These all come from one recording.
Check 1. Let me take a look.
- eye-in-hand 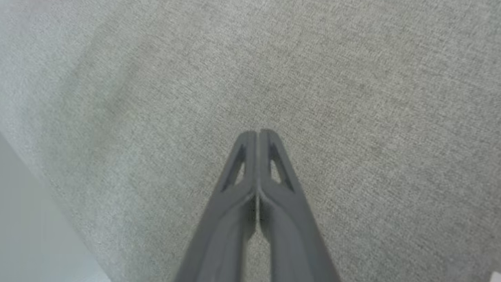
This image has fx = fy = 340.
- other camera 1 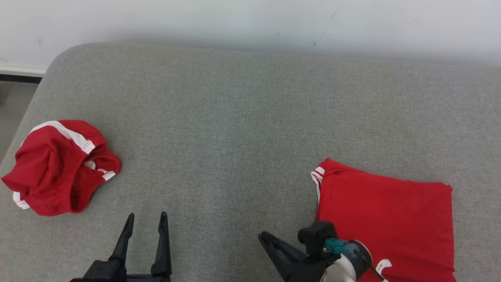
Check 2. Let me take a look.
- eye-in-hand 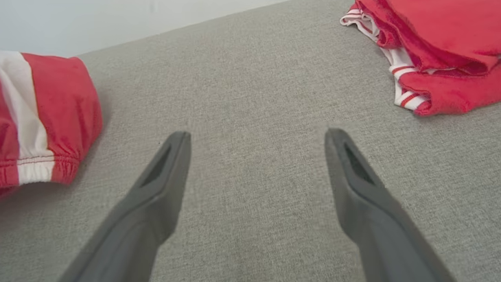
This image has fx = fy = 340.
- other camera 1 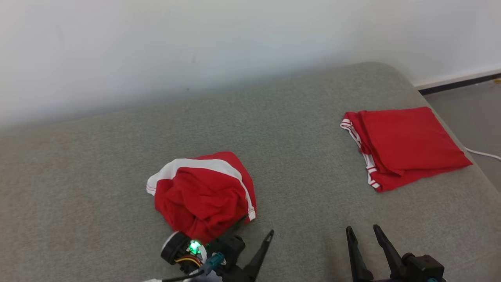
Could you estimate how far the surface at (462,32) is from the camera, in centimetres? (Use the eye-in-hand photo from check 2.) 22.1
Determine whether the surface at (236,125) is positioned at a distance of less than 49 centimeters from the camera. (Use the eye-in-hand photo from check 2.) yep
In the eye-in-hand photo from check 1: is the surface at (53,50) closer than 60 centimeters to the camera yep
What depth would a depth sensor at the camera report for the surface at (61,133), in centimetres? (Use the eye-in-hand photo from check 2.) 23.8
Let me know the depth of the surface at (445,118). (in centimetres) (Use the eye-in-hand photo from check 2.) 20.7
